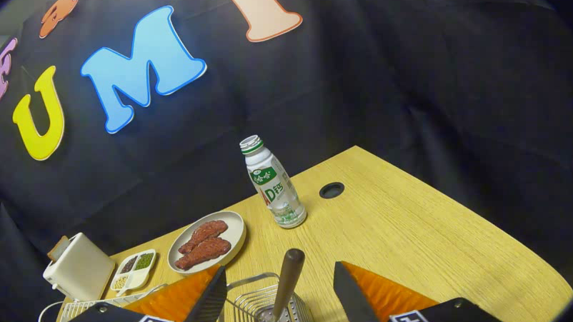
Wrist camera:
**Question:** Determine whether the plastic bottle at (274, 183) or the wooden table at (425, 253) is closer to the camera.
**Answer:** It's the wooden table.

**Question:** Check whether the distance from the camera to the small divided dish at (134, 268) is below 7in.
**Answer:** No

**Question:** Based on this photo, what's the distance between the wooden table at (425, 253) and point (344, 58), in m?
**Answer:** About 0.574m, straight-line.

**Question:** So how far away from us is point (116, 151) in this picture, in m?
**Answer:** The depth is 0.545m.

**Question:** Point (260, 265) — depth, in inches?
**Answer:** Close to 13.8in.

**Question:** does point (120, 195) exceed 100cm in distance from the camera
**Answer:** No

